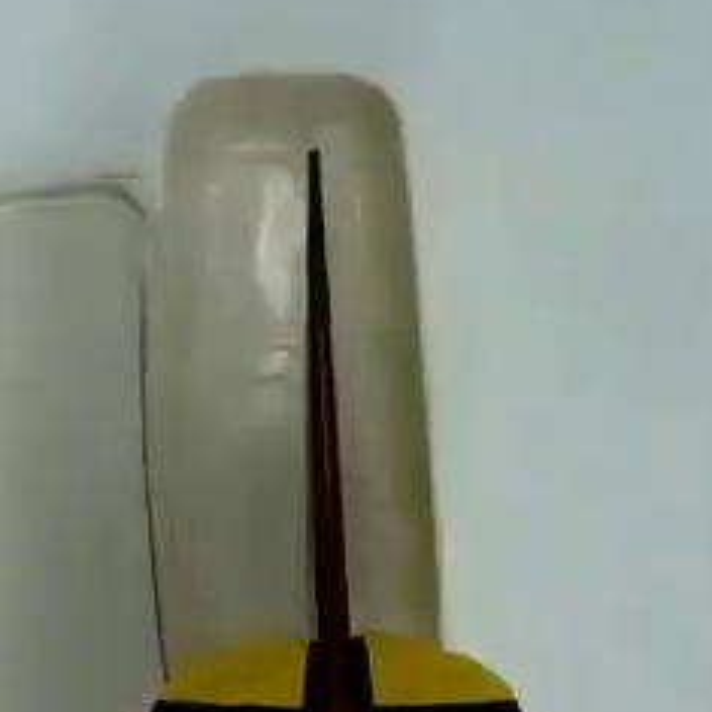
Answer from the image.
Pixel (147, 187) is 0.0 cm above the table.
